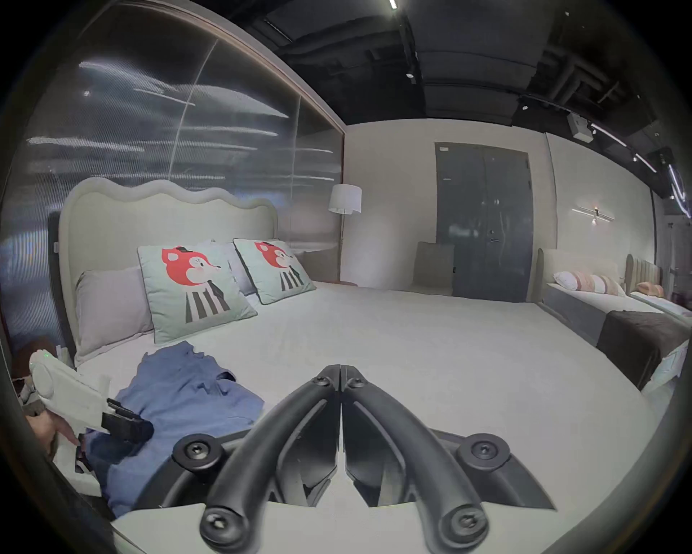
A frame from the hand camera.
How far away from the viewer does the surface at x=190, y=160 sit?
86.3 centimetres
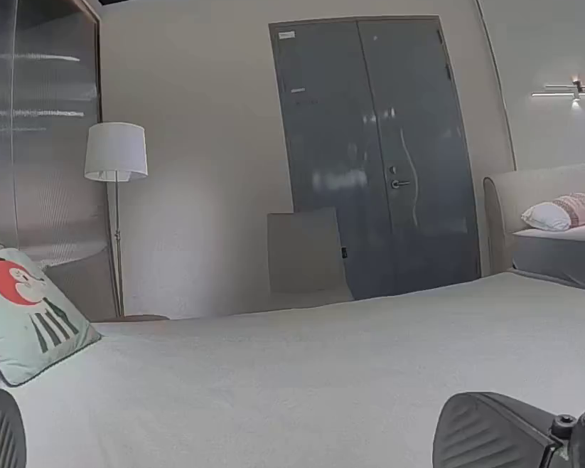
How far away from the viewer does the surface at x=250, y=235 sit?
289.0 centimetres
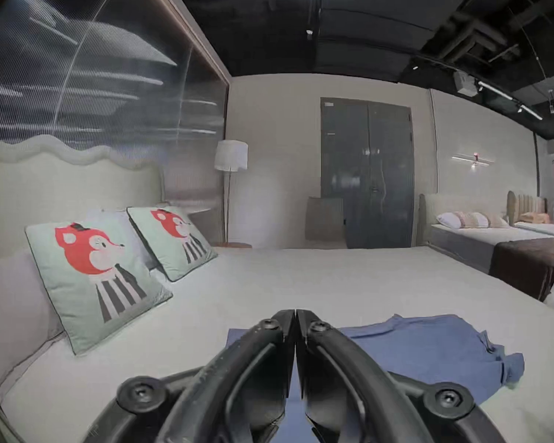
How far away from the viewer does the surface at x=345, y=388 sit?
5.4 centimetres
